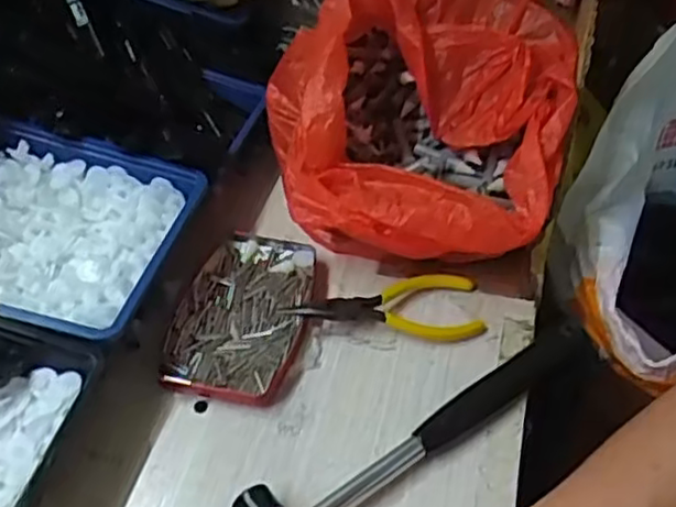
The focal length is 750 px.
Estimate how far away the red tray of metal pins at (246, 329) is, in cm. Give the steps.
Opposite edges: (257, 235), (221, 399)
True size across the line of sight ~ 10.8 cm
Size in the image = sqrt((257 - 221)**2 + (399 - 235)**2) = 168 px
Depth = focal length * true size / size in the image = 750 * 10.8 / 168 = 48.2 cm
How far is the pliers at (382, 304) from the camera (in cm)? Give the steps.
Opposite edges: (282, 309), (486, 328)
True size across the line of sight ~ 13.2 cm
Size in the image = sqrt((486 - 282)**2 + (328 - 309)**2) = 205 px
Depth = focal length * true size / size in the image = 750 * 13.2 / 205 = 48.3 cm
